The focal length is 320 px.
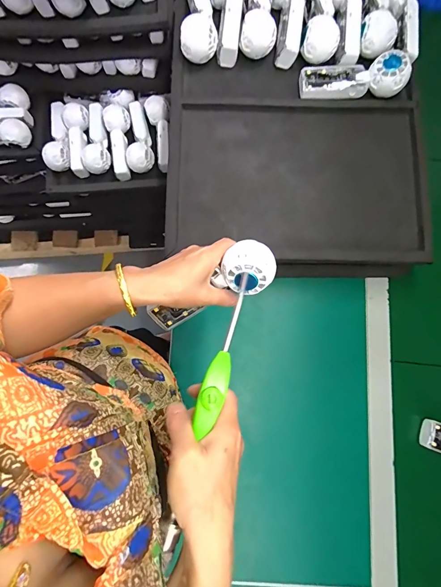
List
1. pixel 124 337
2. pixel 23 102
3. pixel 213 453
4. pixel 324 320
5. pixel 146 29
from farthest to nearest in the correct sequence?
pixel 23 102
pixel 146 29
pixel 324 320
pixel 124 337
pixel 213 453

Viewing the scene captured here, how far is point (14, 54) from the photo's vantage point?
0.704 metres

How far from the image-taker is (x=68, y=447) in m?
0.174

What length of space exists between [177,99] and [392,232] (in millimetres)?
416

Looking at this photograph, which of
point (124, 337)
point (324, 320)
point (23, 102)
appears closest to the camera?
point (124, 337)

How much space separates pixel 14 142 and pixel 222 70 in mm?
512

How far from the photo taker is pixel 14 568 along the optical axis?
0.504 ft

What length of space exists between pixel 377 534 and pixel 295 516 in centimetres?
13.1

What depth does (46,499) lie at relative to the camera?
0.159 metres

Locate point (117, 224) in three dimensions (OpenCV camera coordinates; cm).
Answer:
(-39.2, -26.4, 123.0)

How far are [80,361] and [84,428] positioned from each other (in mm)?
248

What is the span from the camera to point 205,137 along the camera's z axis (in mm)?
536

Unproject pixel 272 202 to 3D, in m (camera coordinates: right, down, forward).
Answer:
(0.085, -0.149, 0.529)

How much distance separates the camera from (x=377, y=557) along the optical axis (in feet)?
1.703

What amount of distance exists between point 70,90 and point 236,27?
47.3cm

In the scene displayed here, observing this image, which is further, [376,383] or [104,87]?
[104,87]

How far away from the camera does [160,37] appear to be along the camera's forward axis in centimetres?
70.4

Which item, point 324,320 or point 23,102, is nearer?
point 324,320

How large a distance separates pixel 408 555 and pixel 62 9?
1147mm

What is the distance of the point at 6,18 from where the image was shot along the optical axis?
64.0 cm

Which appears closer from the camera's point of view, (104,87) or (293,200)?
(293,200)

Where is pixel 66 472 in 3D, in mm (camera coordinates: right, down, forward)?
(-81, 95, 171)

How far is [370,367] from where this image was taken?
56.3cm
